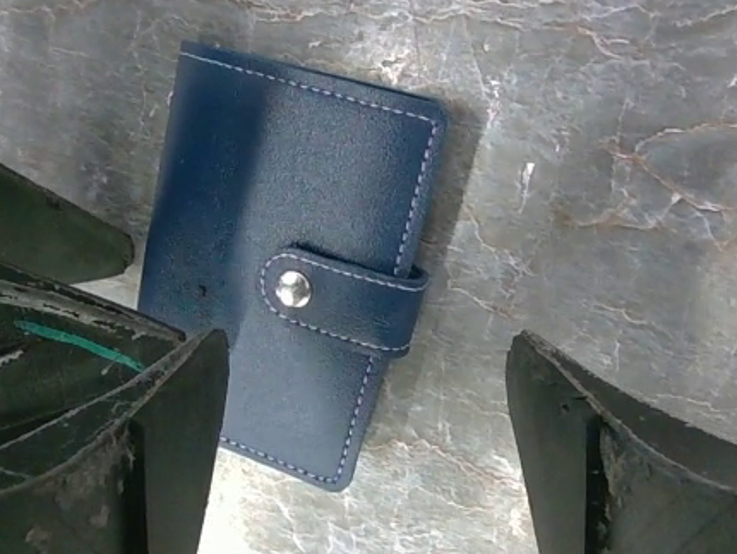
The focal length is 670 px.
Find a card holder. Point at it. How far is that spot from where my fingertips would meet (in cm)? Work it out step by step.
Where the fingertips would meet: pixel (364, 347), depth ≈ 14.9 cm
Card holder: pixel (295, 189), depth ≈ 16.8 cm
Ahead = object depth - fingertip depth = 16.8 - 14.9 = 1.9 cm
Right of the fingertips ≈ -1.7 cm
Down from the fingertips ≈ -3.7 cm
Distance = √(ahead² + right² + down²) = √(1.9² + (-1.7)² + (-3.7)²) = 4.5 cm
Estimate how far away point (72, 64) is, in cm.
20.3
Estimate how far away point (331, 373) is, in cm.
17.4
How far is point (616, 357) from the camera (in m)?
0.169
